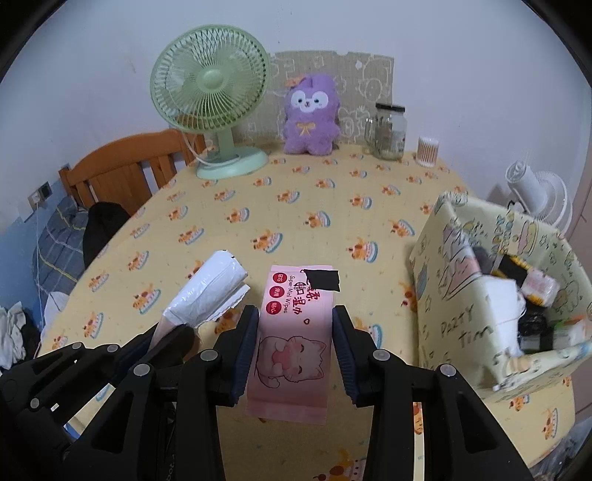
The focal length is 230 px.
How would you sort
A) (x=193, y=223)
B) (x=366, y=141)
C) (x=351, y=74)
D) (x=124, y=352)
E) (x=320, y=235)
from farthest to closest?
1. (x=366, y=141)
2. (x=351, y=74)
3. (x=193, y=223)
4. (x=320, y=235)
5. (x=124, y=352)

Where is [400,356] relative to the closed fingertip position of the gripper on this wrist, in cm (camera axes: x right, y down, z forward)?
(9.0, 5.0, 3.7)

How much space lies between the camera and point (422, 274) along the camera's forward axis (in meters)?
0.18

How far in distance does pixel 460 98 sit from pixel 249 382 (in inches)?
31.18

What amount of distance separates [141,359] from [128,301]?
0.18 metres

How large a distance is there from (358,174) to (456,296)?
364 millimetres

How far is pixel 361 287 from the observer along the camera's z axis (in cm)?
22.5

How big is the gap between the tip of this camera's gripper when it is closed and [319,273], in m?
0.03

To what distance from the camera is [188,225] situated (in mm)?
326

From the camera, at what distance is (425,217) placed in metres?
0.31

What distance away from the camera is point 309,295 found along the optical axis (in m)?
0.13

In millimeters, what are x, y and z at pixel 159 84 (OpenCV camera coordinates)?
(-232, -295, 258)

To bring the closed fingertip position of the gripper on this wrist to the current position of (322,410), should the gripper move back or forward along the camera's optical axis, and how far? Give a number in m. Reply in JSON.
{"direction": "back", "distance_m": 0.034}

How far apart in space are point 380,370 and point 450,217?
0.13 m

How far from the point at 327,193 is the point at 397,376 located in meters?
0.34

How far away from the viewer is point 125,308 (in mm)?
213

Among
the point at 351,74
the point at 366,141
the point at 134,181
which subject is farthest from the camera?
the point at 134,181

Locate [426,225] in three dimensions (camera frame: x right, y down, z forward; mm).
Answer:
(127, -29, 191)

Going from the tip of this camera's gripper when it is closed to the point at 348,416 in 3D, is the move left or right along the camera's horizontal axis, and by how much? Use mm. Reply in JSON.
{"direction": "right", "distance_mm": 39}

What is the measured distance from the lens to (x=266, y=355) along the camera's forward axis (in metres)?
0.11

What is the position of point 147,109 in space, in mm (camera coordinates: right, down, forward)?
(-499, -494, 535)

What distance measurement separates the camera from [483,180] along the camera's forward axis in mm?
560

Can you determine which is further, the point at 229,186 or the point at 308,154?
the point at 308,154

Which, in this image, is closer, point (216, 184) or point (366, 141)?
point (216, 184)

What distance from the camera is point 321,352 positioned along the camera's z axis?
0.11m

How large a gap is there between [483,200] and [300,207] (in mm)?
750
